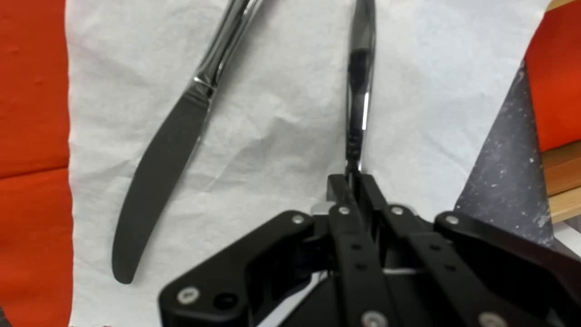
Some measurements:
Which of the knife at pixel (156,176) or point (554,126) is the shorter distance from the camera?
the knife at pixel (156,176)

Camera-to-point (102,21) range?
around 5.8 in

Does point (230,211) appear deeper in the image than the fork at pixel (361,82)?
yes

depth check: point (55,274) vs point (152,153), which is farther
point (55,274)

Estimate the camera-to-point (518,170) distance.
around 6.9 in

